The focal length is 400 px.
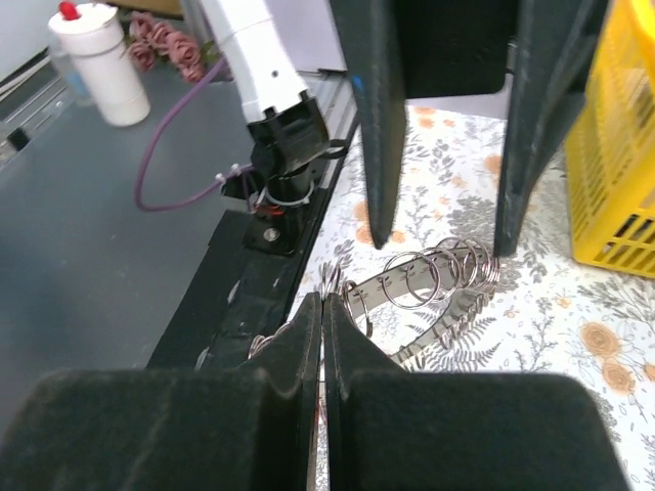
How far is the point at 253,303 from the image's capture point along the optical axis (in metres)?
0.466

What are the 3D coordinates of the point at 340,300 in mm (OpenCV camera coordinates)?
(4, 17, 134)

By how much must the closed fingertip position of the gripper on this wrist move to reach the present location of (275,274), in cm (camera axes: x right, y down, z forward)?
(-6.2, 1.1, 34.1)

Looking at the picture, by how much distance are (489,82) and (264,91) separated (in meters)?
0.302

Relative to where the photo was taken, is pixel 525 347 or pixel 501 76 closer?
pixel 501 76

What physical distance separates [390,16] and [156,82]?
752 millimetres

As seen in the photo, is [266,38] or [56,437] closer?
[56,437]

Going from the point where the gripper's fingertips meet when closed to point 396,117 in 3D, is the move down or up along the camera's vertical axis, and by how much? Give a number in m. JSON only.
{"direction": "up", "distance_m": 0.063}

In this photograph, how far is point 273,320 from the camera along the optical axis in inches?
17.82

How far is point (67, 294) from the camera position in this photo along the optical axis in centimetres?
47.7

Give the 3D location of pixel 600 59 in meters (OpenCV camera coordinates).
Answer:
(0.352, -0.246, 0.514)

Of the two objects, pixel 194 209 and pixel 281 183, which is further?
pixel 194 209

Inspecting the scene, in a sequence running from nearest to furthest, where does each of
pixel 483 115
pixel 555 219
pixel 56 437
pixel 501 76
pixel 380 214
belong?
pixel 56 437 < pixel 380 214 < pixel 501 76 < pixel 555 219 < pixel 483 115

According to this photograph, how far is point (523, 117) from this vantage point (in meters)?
0.106

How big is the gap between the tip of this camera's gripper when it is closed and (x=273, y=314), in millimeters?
318

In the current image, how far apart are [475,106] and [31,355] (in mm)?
722

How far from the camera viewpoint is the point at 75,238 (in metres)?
0.528

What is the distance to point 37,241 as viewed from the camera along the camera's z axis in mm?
526

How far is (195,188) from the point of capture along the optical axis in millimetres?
579

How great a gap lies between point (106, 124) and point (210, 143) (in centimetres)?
19.5

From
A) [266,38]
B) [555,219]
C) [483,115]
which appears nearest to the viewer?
[266,38]

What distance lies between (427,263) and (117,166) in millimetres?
596

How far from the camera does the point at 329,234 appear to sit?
52.2 cm

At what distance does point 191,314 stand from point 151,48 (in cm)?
55.0

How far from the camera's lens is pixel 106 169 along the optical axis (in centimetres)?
60.8

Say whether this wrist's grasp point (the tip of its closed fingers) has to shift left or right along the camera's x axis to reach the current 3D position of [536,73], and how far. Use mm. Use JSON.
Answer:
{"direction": "right", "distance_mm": 56}

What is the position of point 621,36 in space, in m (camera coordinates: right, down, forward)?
(0.333, -0.242, 0.451)
